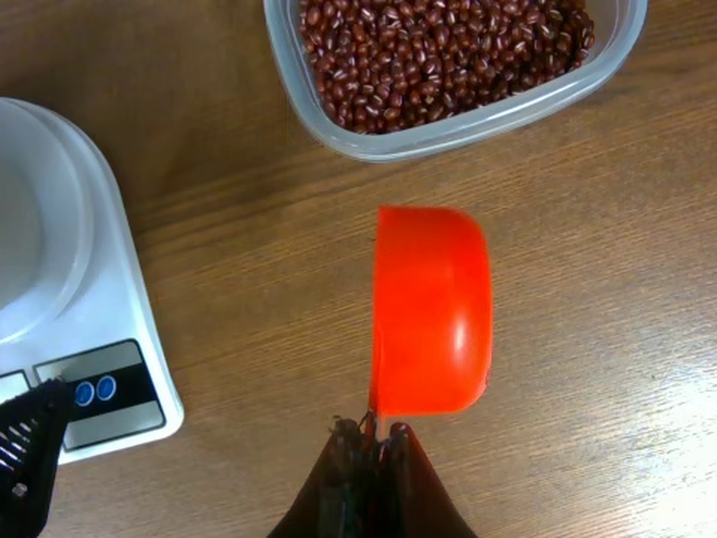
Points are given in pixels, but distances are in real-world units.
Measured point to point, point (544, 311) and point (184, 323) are 8.5 in apart.
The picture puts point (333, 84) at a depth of 9.2 in.
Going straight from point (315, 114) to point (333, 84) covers 1.0 in.
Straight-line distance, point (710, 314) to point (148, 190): 13.4 in.
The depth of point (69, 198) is 10.7 in.
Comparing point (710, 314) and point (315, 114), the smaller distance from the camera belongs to point (315, 114).
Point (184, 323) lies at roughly 11.9 in from the camera.
